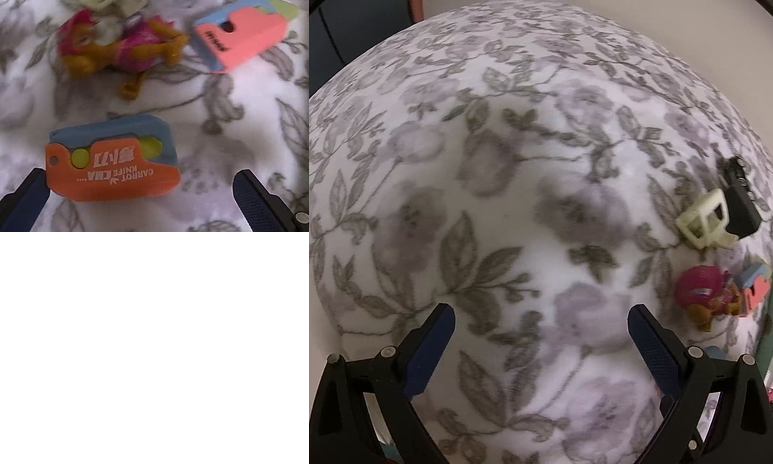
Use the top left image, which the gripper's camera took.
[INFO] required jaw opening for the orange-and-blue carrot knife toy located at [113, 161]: 0.04 meters.
